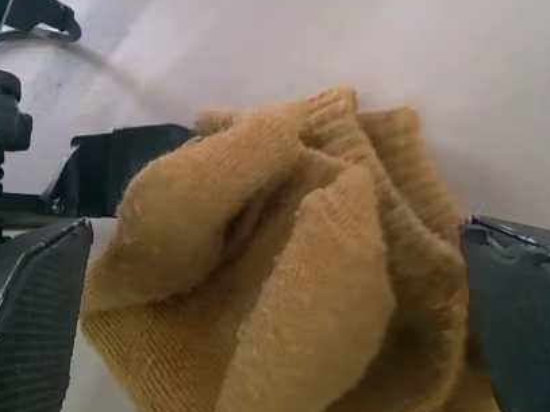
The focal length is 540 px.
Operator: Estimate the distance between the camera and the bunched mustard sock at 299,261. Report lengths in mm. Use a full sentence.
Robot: Along the camera's viewing axis, the bunched mustard sock at 299,261 is 97mm out.
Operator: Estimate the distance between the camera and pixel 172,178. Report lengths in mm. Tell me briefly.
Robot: Along the camera's viewing axis, pixel 172,178 is 107mm out.
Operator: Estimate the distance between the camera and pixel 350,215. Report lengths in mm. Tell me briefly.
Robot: Along the camera's viewing axis, pixel 350,215 is 98mm out.
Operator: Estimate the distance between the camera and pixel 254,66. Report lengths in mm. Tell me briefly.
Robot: Along the camera's viewing axis, pixel 254,66 is 194mm out.
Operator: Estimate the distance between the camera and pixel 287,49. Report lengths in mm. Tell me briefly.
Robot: Along the camera's viewing axis, pixel 287,49 is 193mm out.
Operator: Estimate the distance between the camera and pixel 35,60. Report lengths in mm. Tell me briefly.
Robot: Along the camera's viewing axis, pixel 35,60 is 249mm out.
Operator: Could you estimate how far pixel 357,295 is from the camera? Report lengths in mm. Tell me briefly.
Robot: From the lens, pixel 357,295 is about 99mm away.
